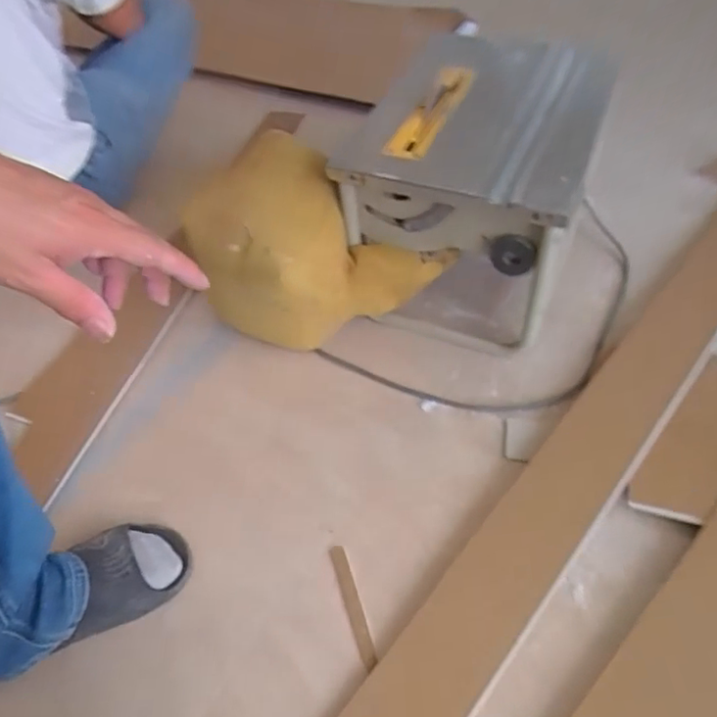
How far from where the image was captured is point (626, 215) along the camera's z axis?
1.074 meters

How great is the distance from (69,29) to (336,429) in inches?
51.91

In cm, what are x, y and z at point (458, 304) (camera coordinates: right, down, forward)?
(16.7, -9.0, 97.2)

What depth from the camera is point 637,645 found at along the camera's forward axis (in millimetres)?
623

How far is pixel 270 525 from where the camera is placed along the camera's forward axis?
74.7cm

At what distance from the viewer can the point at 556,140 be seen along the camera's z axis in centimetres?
77.4

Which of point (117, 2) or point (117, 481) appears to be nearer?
point (117, 481)

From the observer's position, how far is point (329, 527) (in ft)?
2.393

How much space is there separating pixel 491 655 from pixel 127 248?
60.0cm

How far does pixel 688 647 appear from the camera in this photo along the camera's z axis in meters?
0.615

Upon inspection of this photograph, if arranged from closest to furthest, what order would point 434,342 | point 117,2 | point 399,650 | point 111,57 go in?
point 399,650, point 434,342, point 117,2, point 111,57

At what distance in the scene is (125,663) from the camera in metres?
0.651

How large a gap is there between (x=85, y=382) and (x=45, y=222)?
83.8 cm

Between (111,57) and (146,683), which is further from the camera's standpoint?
(111,57)

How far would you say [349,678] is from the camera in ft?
1.997

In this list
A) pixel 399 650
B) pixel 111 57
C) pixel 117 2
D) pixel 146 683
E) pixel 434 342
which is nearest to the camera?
pixel 146 683

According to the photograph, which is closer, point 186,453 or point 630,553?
point 630,553

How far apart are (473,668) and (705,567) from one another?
0.934 feet

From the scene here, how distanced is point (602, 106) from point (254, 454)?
2.258 ft

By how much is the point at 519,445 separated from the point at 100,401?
773mm

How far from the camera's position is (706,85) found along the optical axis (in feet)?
3.986

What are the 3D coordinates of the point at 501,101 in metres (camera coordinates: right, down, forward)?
(0.194, -0.347, 0.790)

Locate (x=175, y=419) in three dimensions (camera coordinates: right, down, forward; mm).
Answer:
(-275, 92, 880)
